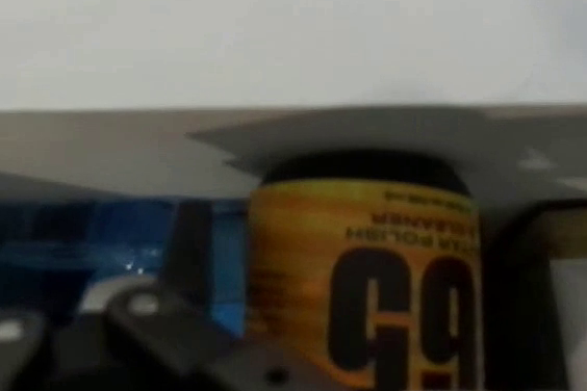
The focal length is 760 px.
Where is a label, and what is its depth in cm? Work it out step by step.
Position in the image: (361, 242)
Edge pixels: (248, 289), (479, 289)
Apparent size = 479 - 248 = 231 px
True size ≈ 4.4 cm
Distance = focal length · true size / apparent size = 760 · 4.4 / 231 = 14.5 cm
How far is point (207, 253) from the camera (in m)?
0.14
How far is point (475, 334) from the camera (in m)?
0.15
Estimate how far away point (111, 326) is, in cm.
11.1
